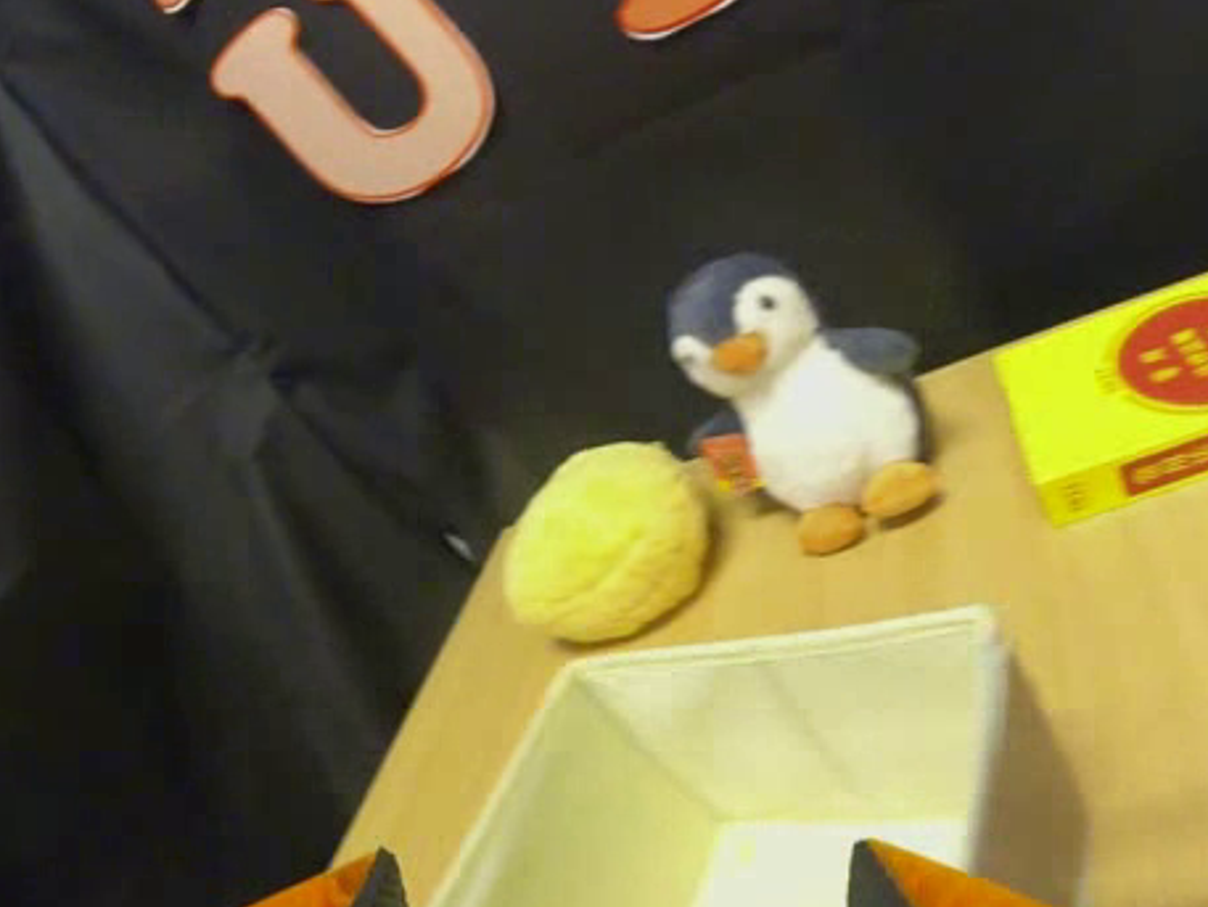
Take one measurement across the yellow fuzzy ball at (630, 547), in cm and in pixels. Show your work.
Physical size ≈ 15.3 cm
Opposite edges: (503, 547), (715, 547)
Size in the image = 715 - 503 = 212 px
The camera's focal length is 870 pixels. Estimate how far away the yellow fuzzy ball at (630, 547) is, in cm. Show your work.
Depth = focal length * physical size / size in the image = 870 * 15.3 / 212 = 62.8 cm
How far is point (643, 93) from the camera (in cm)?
68.5
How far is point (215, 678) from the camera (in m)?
0.998
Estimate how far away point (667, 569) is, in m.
0.601
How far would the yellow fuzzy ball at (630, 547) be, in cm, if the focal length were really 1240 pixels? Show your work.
Depth = focal length * physical size / size in the image = 1240 * 15.3 / 212 = 89.5 cm
